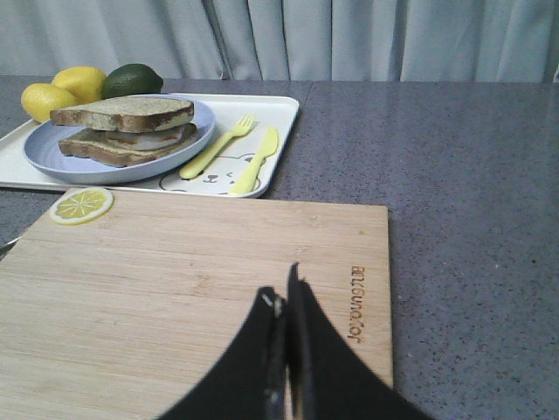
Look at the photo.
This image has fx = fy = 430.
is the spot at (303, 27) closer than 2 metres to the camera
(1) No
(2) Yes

2

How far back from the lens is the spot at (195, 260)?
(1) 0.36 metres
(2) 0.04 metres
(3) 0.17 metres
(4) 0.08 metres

1

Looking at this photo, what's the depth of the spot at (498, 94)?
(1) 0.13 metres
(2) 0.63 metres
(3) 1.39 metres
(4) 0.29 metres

2

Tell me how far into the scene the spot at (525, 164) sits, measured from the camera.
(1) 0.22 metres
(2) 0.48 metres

2

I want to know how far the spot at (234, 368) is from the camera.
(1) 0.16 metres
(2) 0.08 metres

2

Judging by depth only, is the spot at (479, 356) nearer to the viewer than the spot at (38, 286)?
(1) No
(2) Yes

2

